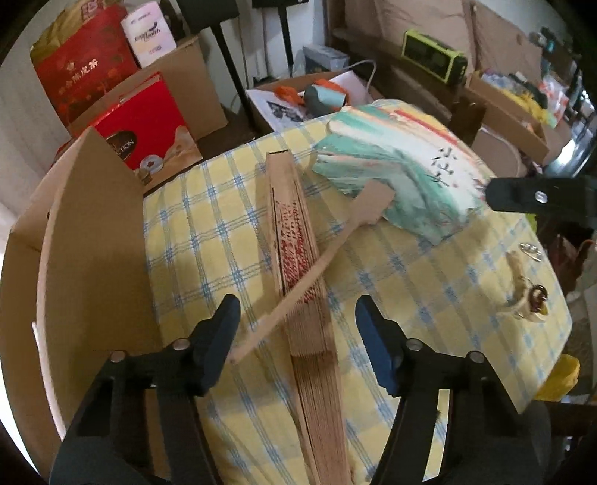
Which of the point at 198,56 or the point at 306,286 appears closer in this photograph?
the point at 306,286

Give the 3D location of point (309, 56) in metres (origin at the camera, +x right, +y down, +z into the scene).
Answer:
(0.052, -0.733, 0.701)

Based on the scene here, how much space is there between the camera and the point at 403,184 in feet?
0.614

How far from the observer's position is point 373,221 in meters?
0.168

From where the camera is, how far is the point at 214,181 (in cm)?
21.5

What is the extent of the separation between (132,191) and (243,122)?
1.436 feet

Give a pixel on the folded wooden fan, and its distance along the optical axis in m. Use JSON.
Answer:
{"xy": [299, 261], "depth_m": 0.157}

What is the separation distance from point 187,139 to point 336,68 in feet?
1.789

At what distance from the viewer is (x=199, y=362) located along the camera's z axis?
0.066 meters

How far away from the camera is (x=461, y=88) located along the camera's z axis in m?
0.310

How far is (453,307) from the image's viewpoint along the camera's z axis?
139mm

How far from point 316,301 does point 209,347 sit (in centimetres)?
8.6

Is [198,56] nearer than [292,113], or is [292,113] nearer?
[198,56]

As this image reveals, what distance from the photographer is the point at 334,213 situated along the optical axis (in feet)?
0.614

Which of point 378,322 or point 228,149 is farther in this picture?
point 228,149

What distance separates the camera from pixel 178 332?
6.04 inches

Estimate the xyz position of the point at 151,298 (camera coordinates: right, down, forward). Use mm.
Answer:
(-126, 51, 167)

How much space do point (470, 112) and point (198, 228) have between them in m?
0.501
